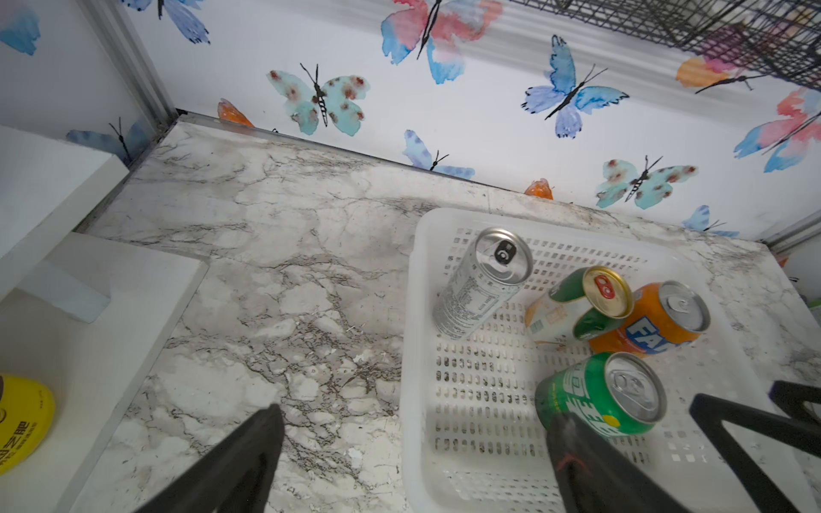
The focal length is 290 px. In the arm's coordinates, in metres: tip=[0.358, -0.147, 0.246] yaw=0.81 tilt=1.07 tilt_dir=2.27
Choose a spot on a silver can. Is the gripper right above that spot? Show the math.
Silver can: pixel (494, 269)
Going straight down, the gripper lands at: (367, 454)
Error right in the picture: about 0.081 m
Error up in the picture: about 0.115 m
Picture right, in the arm's axes = (cos(yaw), sin(yaw)) = (cos(0.81), sin(0.81)) = (0.689, 0.724)
Picture up, in the arm's axes = (-sin(yaw), cos(yaw)) = (-0.724, 0.689)
Move = error right * picture right + error up * picture up = 0.081 * (0.689, 0.724) + 0.115 * (-0.724, 0.689) = (-0.027, 0.138) m
Target = tip + move = (0.358, -0.147) + (-0.027, 0.138) = (0.331, -0.009) m
Distance to move = sqrt((-0.027)^2 + 0.138^2) = 0.141 m
Lined up (within 0.02 m)? 0.141 >= 0.02, so no
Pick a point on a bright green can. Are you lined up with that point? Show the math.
Bright green can: pixel (611, 389)
Going straight down, the gripper lands at: (367, 454)
Error right in the picture: about 0.187 m
Error up in the picture: about 0.040 m
Picture right, in the arm's axes = (cos(yaw), sin(yaw)) = (cos(0.81), sin(0.81)) = (0.689, 0.724)
Picture up, in the arm's axes = (-sin(yaw), cos(yaw)) = (-0.724, 0.689)
Move = error right * picture right + error up * picture up = 0.187 * (0.689, 0.724) + 0.040 * (-0.724, 0.689) = (0.100, 0.163) m
Target = tip + move = (0.358, -0.147) + (0.100, 0.163) = (0.458, 0.016) m
Distance to move = sqrt(0.100^2 + 0.163^2) = 0.191 m
Lined up (within 0.02 m)? 0.191 >= 0.02, so no
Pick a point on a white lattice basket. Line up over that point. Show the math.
White lattice basket: pixel (474, 451)
Going straight down, the gripper lands at: (367, 454)
Error right in the picture: about 0.108 m
Error up in the picture: about 0.003 m
Picture right, in the arm's axes = (cos(yaw), sin(yaw)) = (cos(0.81), sin(0.81)) = (0.689, 0.724)
Picture up, in the arm's axes = (-sin(yaw), cos(yaw)) = (-0.724, 0.689)
Move = error right * picture right + error up * picture up = 0.108 * (0.689, 0.724) + 0.003 * (-0.724, 0.689) = (0.072, 0.080) m
Target = tip + move = (0.358, -0.147) + (0.072, 0.080) = (0.430, -0.067) m
Distance to move = sqrt(0.072^2 + 0.080^2) = 0.108 m
Lined up to begin with (within 0.02 m)? 0.108 >= 0.02, so no
